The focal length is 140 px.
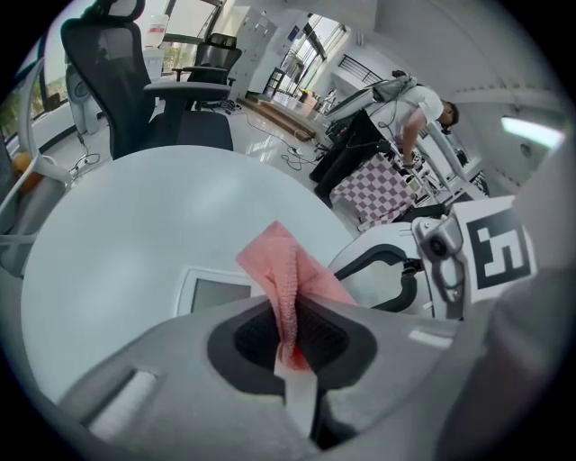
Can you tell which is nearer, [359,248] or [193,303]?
[193,303]

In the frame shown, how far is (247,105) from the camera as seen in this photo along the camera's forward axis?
6.883 ft

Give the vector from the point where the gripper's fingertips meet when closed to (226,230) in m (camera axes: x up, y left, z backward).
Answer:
(0.049, 0.080, -0.042)

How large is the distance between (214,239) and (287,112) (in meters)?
3.02

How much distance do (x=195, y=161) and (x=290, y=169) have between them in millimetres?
1550

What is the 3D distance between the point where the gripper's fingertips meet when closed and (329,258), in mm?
113

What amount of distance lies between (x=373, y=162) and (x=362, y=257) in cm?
106.2

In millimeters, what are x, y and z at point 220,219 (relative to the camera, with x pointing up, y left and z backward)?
(10, 81, -156)

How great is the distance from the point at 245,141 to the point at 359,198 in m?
1.47

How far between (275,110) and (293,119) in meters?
0.41

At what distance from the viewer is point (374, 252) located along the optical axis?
4.77 inches

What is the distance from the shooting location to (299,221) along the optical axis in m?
0.22

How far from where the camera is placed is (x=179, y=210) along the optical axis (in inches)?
5.25

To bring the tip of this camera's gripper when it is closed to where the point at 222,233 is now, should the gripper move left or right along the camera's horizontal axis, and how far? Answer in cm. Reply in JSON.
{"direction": "left", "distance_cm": 8.3}

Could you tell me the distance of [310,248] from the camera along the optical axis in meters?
0.20

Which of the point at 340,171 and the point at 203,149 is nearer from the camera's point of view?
the point at 203,149

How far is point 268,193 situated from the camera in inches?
8.39

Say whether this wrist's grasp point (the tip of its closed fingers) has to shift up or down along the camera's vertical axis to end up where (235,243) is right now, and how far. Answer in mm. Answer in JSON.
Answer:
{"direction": "up", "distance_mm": 35}

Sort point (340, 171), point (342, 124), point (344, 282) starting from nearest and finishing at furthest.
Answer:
point (344, 282) → point (340, 171) → point (342, 124)

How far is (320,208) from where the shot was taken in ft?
0.84

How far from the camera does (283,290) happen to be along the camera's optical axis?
0.320 feet

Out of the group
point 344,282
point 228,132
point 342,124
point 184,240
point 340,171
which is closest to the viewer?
point 184,240

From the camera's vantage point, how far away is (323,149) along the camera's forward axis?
220.2 cm

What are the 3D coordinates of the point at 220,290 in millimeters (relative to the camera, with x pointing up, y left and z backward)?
(-62, 65, -119)

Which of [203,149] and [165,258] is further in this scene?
[203,149]

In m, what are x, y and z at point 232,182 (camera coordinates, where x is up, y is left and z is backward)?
(0.067, 0.081, -0.189)

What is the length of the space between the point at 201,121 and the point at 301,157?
60.85 inches
